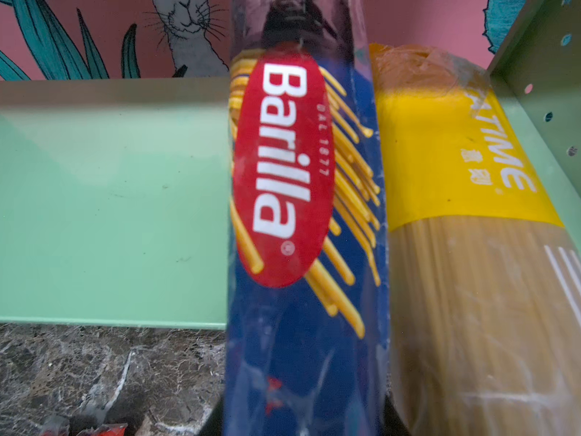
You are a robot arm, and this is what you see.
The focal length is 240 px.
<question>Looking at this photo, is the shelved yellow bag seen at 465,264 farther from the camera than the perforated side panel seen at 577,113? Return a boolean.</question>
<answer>False</answer>
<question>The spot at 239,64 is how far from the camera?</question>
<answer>It's 0.093 metres away.</answer>
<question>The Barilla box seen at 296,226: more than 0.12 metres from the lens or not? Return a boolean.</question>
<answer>False</answer>
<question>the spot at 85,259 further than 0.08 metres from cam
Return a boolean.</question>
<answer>True</answer>
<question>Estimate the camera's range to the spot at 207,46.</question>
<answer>Looks like 0.336 metres.</answer>
